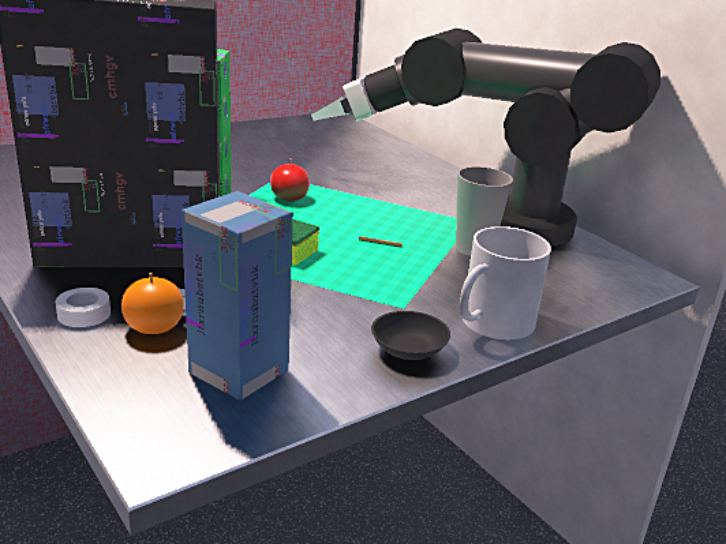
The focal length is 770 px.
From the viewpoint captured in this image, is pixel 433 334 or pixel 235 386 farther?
pixel 433 334

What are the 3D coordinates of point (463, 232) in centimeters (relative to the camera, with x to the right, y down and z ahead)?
(13.9, -5.5, 105.3)

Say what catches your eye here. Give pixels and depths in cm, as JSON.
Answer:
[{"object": "box", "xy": [238, 291], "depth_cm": 68.9}, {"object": "cup", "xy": [479, 202], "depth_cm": 101.7}, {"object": "mug", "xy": [504, 282], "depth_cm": 83.9}]

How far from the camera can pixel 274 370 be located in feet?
2.53

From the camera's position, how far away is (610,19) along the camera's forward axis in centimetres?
110.5

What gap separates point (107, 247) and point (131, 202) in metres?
0.07

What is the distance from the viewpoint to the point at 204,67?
2.841 feet

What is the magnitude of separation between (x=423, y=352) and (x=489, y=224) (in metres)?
0.30

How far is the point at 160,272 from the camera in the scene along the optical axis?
962 millimetres

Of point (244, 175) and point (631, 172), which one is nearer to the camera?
point (631, 172)

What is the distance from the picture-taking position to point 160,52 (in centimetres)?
85.3

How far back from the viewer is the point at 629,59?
0.95 meters

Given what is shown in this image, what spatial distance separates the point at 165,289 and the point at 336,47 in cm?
92.0

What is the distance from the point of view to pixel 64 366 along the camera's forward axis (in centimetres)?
77.7

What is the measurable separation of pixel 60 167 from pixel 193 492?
440mm

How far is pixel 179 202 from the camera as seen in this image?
36.80 inches

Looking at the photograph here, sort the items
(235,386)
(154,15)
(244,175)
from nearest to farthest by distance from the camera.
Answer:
(235,386), (154,15), (244,175)

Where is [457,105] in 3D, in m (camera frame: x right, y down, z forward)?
(0.176, -0.309, 1.420)
